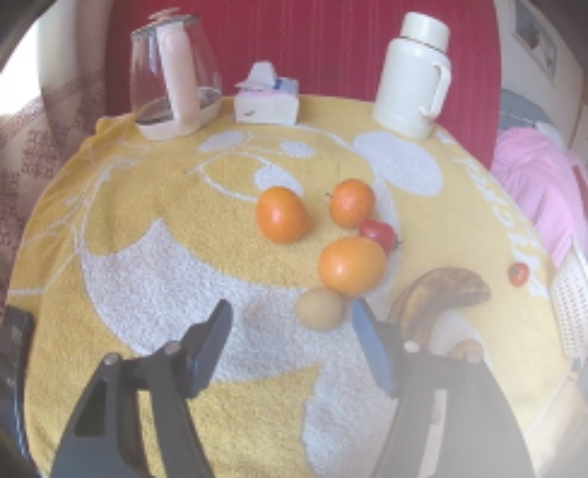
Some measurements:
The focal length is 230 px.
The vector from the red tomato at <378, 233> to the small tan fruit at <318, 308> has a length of 7.2 cm.
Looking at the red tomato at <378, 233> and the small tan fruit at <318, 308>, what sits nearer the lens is the small tan fruit.
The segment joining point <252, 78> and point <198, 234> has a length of 29.9 cm.
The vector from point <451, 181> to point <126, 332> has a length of 38.7 cm.
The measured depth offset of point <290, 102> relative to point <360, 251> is 14.4 cm.
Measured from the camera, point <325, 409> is 9.9 cm away.
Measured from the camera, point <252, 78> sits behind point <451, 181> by 5.1 cm.
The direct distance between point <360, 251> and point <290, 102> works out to 25.0 cm.
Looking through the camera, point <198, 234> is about 16.5 cm away.
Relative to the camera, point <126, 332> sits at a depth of 11.1 cm.
